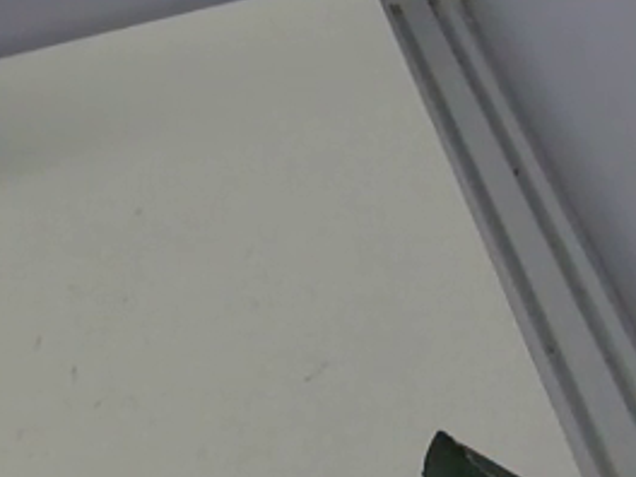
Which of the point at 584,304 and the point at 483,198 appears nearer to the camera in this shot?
the point at 584,304

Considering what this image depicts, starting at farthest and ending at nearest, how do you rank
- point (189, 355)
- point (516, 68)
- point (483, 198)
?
point (516, 68), point (483, 198), point (189, 355)

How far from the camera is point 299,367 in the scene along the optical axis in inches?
22.31

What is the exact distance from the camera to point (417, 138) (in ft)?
2.231

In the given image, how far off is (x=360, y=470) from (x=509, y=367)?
0.108 meters

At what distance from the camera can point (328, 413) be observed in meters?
0.546

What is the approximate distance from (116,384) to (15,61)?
33.5 cm

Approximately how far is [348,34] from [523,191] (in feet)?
0.628

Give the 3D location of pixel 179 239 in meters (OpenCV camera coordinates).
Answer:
(-0.094, 0.001, 0.635)

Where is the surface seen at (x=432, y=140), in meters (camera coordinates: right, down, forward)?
(0.076, -0.065, 0.677)

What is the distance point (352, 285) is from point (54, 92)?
304mm

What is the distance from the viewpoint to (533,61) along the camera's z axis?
0.703 meters

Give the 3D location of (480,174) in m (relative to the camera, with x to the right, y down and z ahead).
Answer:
(0.107, -0.041, 0.670)

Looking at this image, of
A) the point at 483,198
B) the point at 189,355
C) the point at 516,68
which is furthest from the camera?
the point at 516,68

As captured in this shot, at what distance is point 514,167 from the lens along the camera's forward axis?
0.683 meters

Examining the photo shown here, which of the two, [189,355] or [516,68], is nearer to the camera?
[189,355]

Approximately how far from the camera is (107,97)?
0.732 metres

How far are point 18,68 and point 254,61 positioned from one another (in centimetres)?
19.5

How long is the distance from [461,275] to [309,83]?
0.680 ft

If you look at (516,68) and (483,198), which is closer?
(483,198)

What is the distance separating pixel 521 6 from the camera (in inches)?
27.78

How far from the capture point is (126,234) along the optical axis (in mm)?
642

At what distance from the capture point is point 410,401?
548mm
